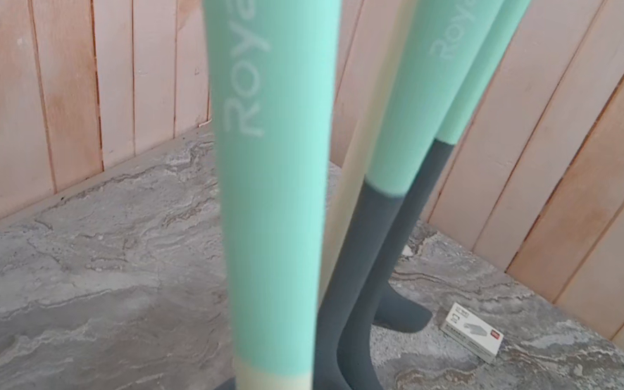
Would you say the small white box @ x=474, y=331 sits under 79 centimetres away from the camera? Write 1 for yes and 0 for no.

1

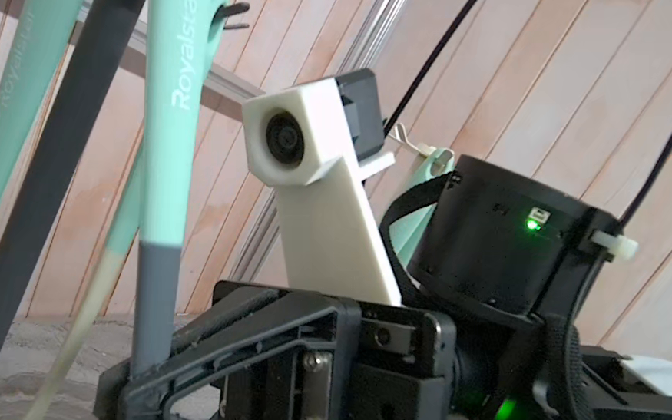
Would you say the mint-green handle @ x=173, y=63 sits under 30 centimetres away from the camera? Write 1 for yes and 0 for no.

1

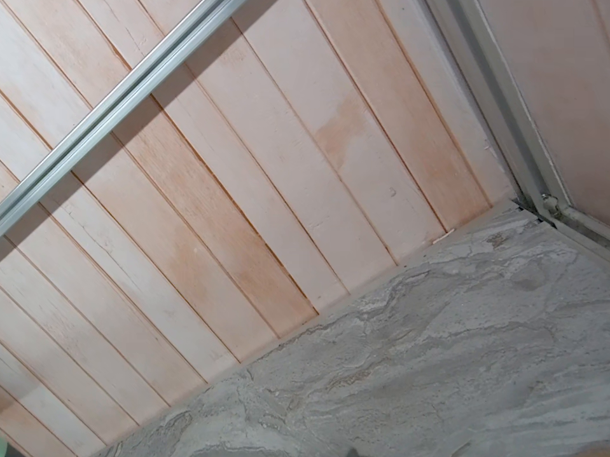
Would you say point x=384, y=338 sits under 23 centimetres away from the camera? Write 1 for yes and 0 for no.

0

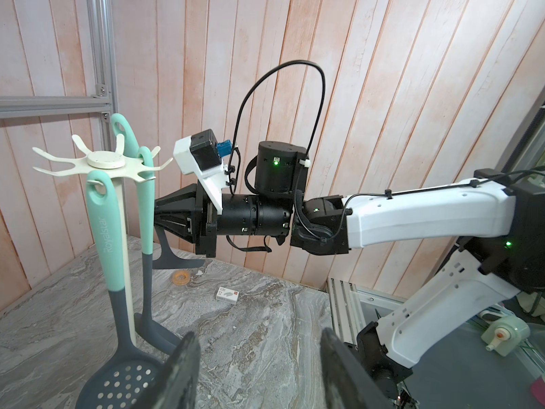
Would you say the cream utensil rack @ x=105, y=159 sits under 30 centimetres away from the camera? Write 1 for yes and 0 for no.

1

